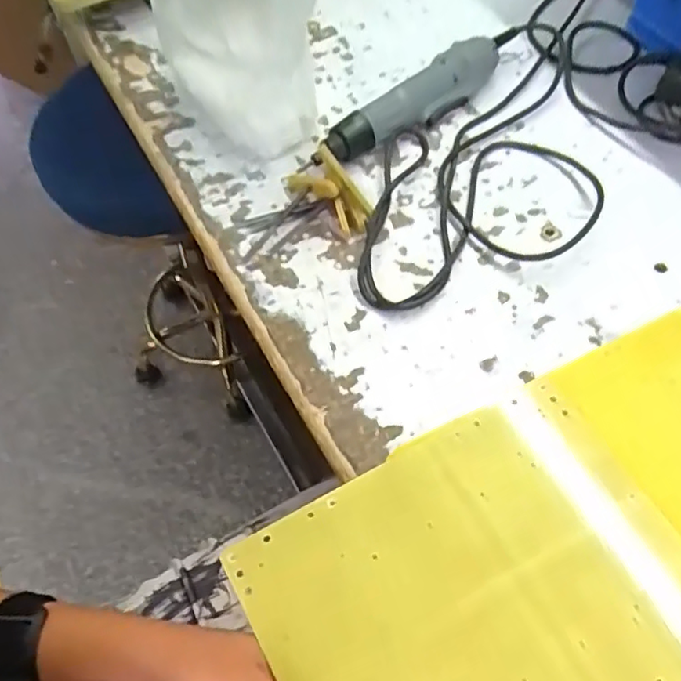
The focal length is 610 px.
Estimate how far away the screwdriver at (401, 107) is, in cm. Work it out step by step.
Edge pixels: (334, 157), (498, 47)
Actual span across the line of sight ≈ 17.5 cm
Span in pixels = sqrt((498 - 334)^2 + (157 - 47)^2) = 197 px
Depth = focal length * actual span / span in pixels = 610 * 17.5 / 197 = 54.2 cm
